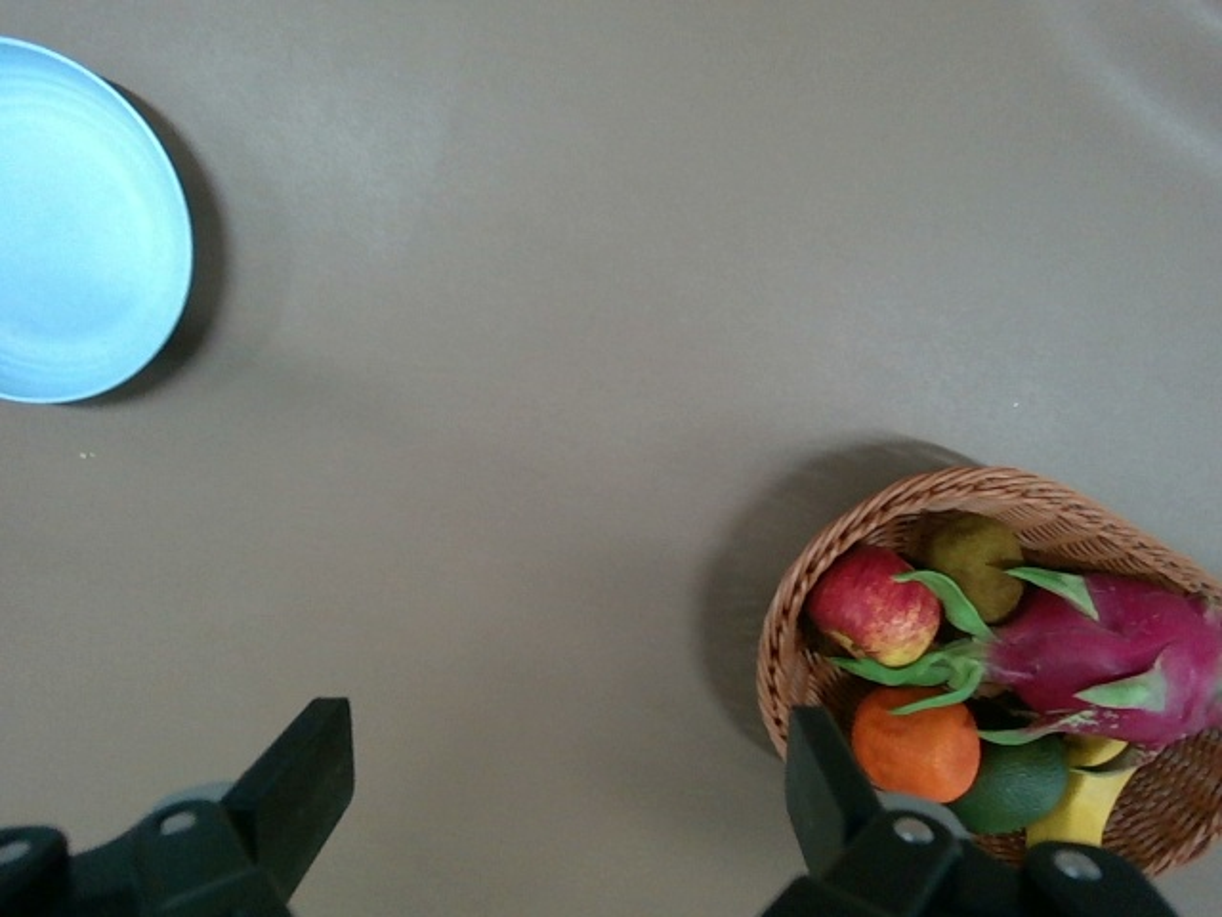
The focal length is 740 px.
How wide is the apple located at (884, 619) where the fingers would close on it? Use a full sentence.
From the image, the width of the apple located at (884, 619) is estimated at 7.0 centimeters.

Find the true width of the green fruit located at (1020, 782). Use a full sentence.
The physical width of the green fruit located at (1020, 782) comes out to 6.2 centimeters.

Could you estimate how far the green fruit located at (1020, 782) is from the camera? Use a full sentence.
The green fruit located at (1020, 782) sits 45.1 centimeters from the camera.

